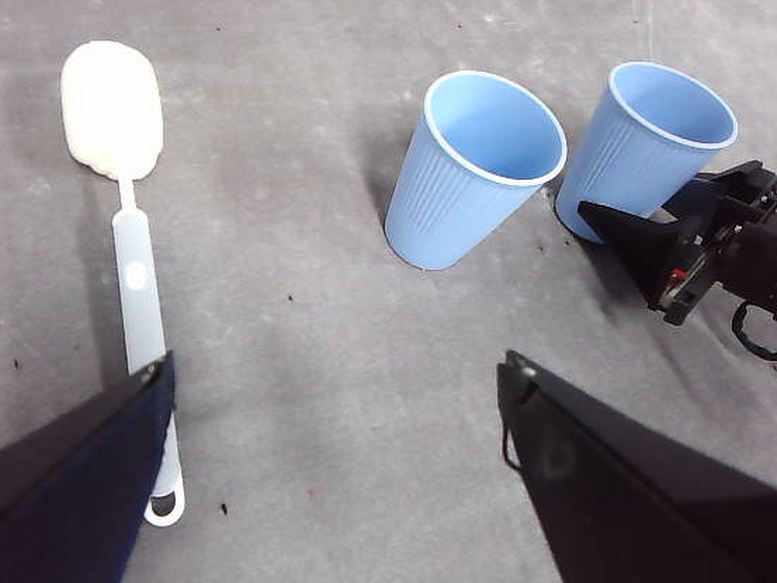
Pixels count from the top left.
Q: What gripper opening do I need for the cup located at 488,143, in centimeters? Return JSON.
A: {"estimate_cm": 7.2}
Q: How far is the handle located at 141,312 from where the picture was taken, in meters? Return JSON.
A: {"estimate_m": 0.327}
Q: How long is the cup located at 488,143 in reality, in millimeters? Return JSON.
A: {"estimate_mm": 119}
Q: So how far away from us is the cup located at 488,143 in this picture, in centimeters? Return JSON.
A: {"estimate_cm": 39.6}
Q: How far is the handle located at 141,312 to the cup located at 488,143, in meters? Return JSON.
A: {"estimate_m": 0.228}
